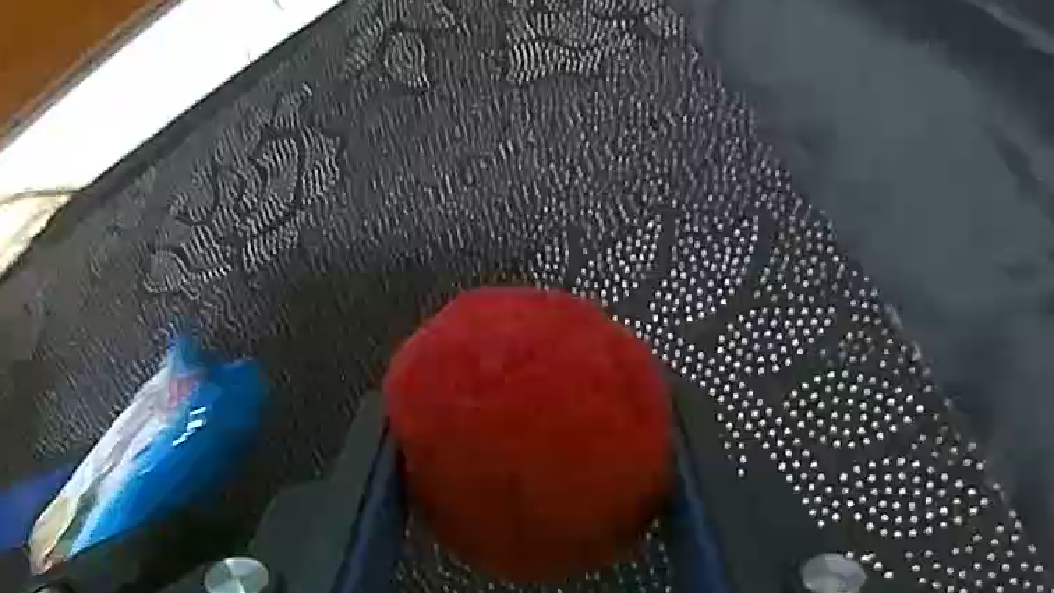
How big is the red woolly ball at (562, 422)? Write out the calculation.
Real span ≈ 3.5 cm
Edge pixels: (403, 465), (670, 393)
Span in the image = √((670 − 403)² + (465 − 393)²) = 277 px
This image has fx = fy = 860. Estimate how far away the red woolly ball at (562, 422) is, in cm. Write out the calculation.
Distance = focal length × real span ÷ span in the image = 860 × 3.5 ÷ 277 = 10.9 cm
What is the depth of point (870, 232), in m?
0.185
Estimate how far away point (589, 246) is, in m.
0.223
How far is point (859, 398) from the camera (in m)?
0.160
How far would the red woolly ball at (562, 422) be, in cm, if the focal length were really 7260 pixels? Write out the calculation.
Distance = focal length × real span ÷ span in the image = 7260 × 3.5 ÷ 277 = 91.7 cm
